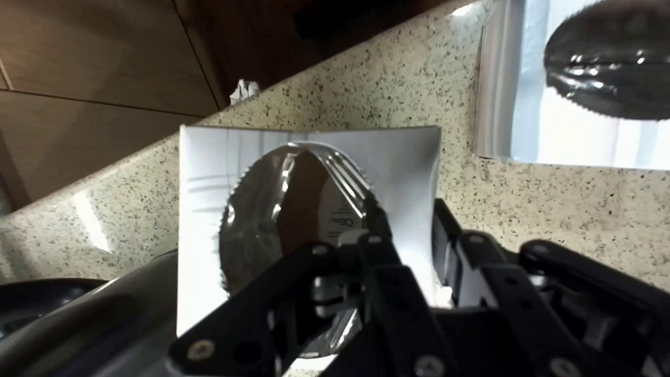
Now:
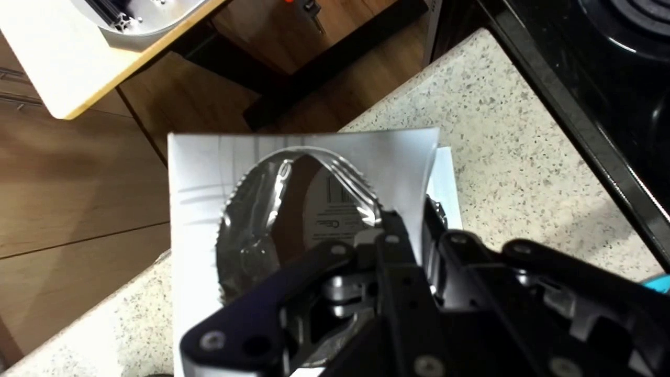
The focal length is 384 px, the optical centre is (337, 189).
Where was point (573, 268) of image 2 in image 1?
on the gripper
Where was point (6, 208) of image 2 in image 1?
[26, 38]
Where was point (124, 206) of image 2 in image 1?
[153, 83]
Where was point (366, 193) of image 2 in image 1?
moved
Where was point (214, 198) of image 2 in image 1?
moved
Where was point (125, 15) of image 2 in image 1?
out of view
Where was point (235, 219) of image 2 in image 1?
moved
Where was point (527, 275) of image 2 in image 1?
on the gripper
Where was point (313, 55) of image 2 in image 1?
out of view
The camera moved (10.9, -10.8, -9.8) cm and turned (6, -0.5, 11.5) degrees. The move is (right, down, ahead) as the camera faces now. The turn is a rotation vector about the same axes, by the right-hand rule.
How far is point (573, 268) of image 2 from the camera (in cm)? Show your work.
In image 1: it moves with the camera, so can't triangulate
Depth ≈ 11.3 cm
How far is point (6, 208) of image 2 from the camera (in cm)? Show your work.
In image 1: (26, 38)
Lens distortion: small
Corrected for the turn = (26, 38) rotated by (-6, 0.5, -11.5) degrees = (20, 145)
Parallax in y = 145 - 208 = -63 px
Pixels from centre = 145 - 189 = -44 px
Depth = (focal length * move down - pixels from centre * move ahead) / parallax = (384 * (-10.8) - (-44) * (-9.8)) / (-63) = (-4147.2 - 431.2) / (-63) = -4578.4 / (-63) = 72.7 cm
